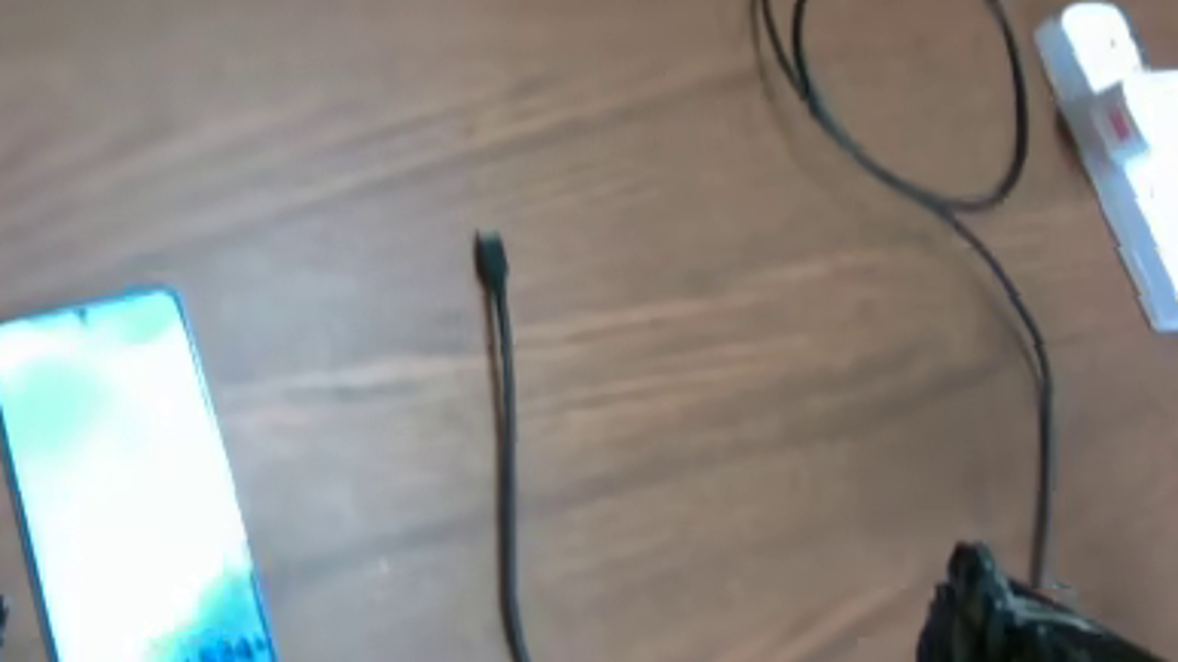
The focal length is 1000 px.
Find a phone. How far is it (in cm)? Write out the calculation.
Position in the image: (123, 489)
Edges: (26, 538), (232, 491)
Size in the image = sqrt((232 - 26)^2 + (538 - 491)^2) = 211 px
Actual size ≈ 7.5 cm
Depth = focal length * actual size / size in the image = 1000 * 7.5 / 211 = 35.5 cm
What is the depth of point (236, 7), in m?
0.450
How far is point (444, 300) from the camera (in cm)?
44.7
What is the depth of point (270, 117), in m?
0.442
